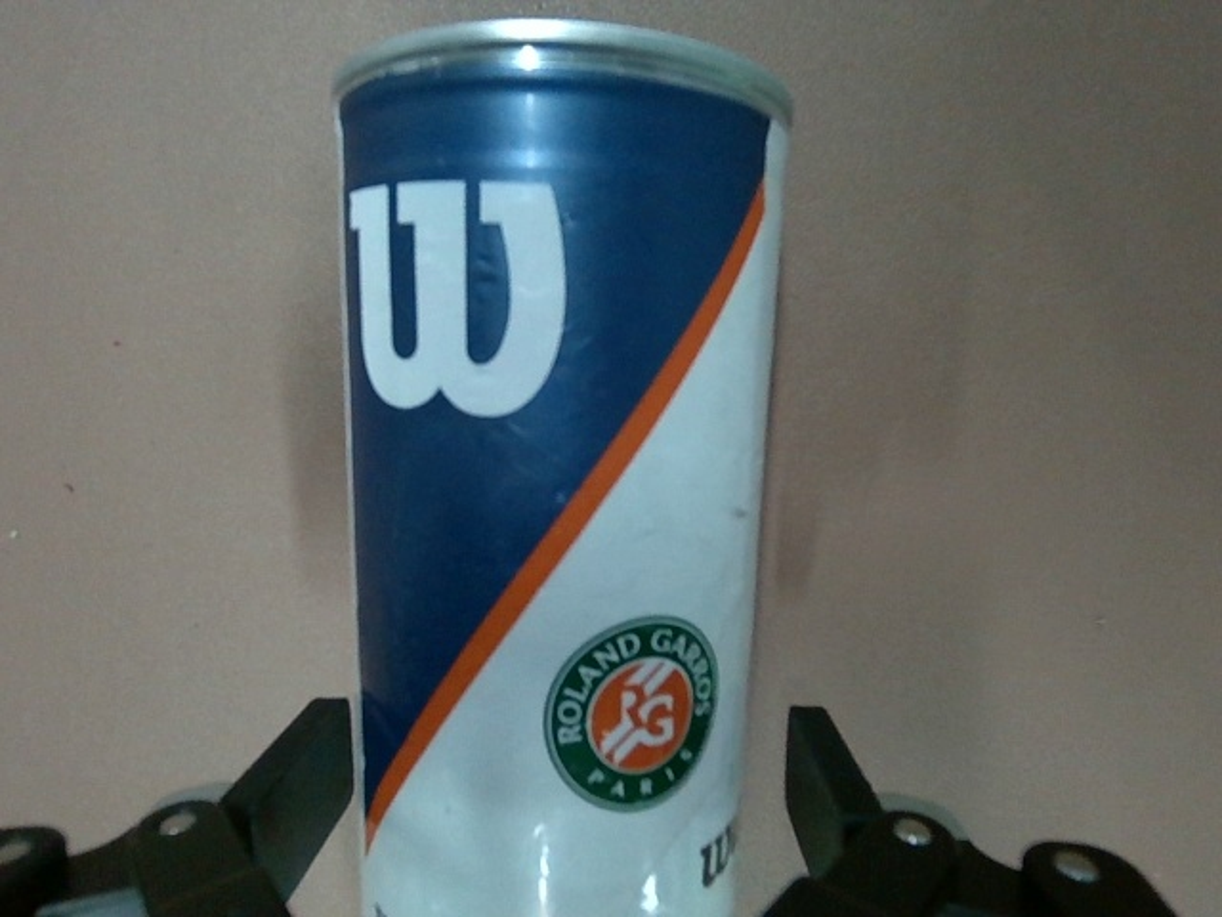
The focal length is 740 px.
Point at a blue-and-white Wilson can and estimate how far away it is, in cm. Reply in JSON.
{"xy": [562, 186], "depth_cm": 9.2}
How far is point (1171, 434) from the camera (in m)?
0.171
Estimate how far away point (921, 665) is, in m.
0.181
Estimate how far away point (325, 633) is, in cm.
18.1
